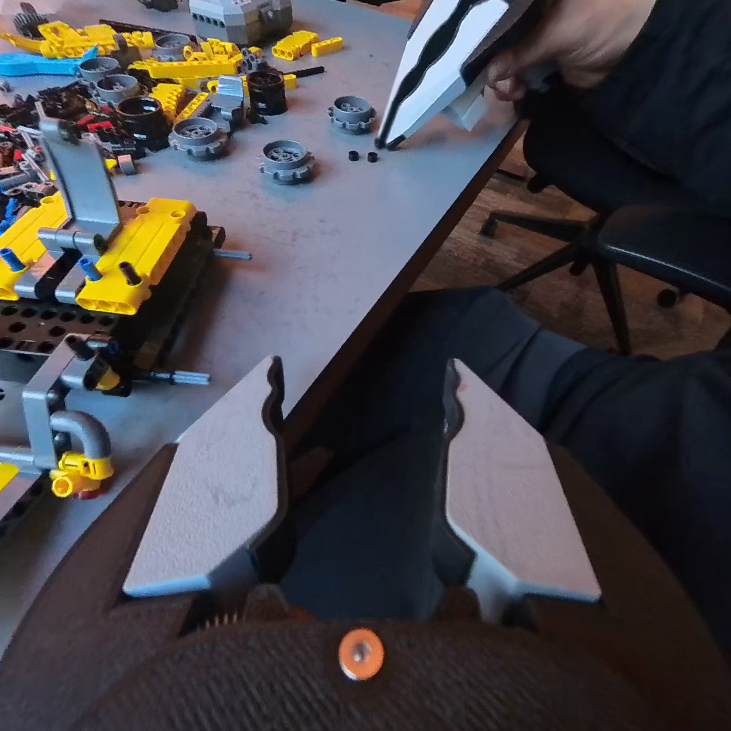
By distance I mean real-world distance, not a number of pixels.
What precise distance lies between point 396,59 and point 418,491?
43.2 cm

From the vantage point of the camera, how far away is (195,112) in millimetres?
305

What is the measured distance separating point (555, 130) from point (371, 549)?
89.2 cm

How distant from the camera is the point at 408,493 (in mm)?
232

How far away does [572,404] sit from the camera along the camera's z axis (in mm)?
241

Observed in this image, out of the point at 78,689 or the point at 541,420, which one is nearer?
the point at 78,689

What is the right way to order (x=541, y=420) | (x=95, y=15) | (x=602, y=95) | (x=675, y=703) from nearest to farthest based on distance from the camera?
1. (x=675, y=703)
2. (x=541, y=420)
3. (x=602, y=95)
4. (x=95, y=15)

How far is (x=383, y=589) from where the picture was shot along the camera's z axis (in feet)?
0.65

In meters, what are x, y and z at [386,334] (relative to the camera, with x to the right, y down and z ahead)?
(0.019, -0.025, 0.332)

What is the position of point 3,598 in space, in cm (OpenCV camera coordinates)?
(-12.0, 7.8, 11.8)

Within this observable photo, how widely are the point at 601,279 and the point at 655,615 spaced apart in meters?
1.14

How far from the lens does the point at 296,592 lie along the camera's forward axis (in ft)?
0.65

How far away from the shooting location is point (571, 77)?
0.981ft

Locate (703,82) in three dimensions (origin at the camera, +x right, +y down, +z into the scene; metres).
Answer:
(0.217, -0.179, 0.255)

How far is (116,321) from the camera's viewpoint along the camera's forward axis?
15.4cm

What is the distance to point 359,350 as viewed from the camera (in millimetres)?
208

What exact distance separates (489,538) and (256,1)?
51.0 centimetres

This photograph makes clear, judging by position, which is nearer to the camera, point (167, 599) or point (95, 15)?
point (167, 599)

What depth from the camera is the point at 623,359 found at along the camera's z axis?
28.3 centimetres

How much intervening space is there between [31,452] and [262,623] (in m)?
0.13

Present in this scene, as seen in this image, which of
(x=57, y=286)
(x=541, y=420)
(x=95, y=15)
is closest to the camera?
(x=57, y=286)

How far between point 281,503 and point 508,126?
375mm
